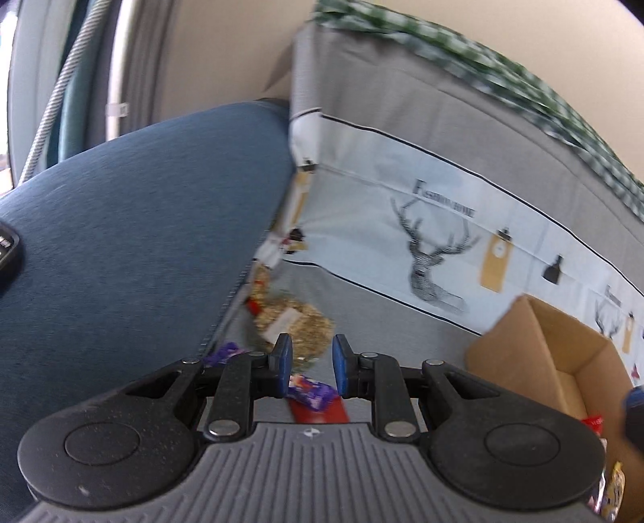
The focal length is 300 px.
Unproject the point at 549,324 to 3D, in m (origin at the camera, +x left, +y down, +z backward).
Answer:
(-0.333, 0.077, -0.320)

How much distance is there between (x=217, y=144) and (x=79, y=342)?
0.23 metres

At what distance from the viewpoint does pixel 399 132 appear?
472mm

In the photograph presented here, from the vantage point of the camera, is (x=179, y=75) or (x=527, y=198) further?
(x=179, y=75)

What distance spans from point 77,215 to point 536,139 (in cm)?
69.6

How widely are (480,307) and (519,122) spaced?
375 millimetres

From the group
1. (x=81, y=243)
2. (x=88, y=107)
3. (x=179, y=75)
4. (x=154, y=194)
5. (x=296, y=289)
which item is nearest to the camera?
(x=81, y=243)

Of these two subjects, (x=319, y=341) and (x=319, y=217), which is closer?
(x=319, y=341)

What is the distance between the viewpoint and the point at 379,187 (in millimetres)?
507

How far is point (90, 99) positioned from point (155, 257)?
0.58 metres

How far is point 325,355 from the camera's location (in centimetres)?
31.7

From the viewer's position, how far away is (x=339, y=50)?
0.41 m

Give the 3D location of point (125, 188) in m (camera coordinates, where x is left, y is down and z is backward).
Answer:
(0.117, -0.050, -0.155)

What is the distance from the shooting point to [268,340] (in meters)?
0.28

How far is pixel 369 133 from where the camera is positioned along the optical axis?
47.5 centimetres

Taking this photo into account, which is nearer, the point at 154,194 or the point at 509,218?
the point at 154,194

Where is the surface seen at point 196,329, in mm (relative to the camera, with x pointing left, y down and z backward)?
(83, 43, -199)

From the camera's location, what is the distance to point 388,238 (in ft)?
1.66

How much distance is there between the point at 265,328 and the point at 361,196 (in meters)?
0.32

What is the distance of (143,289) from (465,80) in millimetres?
576

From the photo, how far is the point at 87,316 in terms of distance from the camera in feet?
0.34

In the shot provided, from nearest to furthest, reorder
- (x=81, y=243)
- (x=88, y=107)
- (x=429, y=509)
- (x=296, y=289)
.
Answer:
(x=429, y=509)
(x=81, y=243)
(x=296, y=289)
(x=88, y=107)

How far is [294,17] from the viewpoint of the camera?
0.52 m
